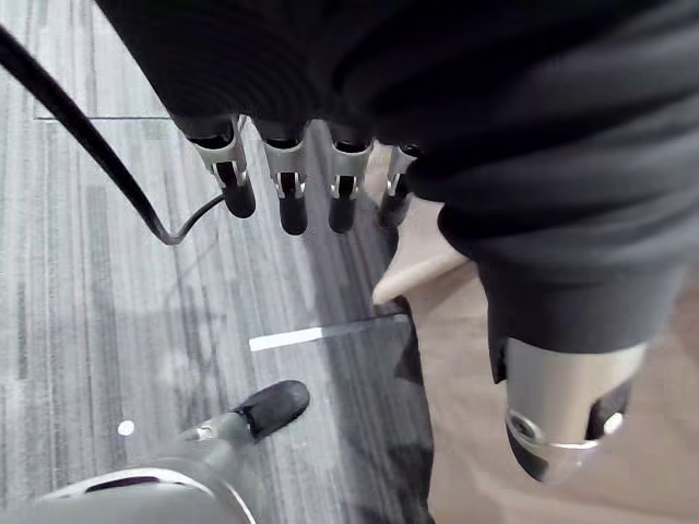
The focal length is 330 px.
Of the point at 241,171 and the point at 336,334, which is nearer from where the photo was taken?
the point at 241,171

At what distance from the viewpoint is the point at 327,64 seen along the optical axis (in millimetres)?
63

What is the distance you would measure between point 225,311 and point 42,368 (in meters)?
0.27

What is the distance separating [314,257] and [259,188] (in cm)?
18.1

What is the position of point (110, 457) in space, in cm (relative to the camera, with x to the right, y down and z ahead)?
(-36.2, 27.2, 48.2)

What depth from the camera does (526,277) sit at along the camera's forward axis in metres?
0.06

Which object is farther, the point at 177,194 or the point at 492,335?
the point at 177,194

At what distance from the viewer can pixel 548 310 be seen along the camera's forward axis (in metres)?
0.06

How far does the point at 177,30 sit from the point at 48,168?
72.5 centimetres

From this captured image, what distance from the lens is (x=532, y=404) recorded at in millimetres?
77

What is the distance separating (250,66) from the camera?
73 millimetres

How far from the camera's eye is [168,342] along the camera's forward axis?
546mm

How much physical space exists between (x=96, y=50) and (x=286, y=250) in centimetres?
56.1

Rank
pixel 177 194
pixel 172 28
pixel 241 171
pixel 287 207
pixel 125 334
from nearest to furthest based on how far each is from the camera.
1. pixel 172 28
2. pixel 241 171
3. pixel 287 207
4. pixel 125 334
5. pixel 177 194

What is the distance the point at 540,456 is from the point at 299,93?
109 mm

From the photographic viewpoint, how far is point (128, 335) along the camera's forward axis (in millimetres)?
534

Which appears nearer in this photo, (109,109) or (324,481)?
(324,481)

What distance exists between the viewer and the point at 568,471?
0.09 metres

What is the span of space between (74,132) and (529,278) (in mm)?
125

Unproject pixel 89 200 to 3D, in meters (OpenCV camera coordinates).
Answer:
(-0.469, -0.125, 0.575)

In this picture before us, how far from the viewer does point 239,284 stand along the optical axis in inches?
23.83

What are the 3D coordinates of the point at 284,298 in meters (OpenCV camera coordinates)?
(-0.139, 0.050, 0.619)

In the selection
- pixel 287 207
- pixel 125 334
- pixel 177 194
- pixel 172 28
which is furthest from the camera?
pixel 177 194
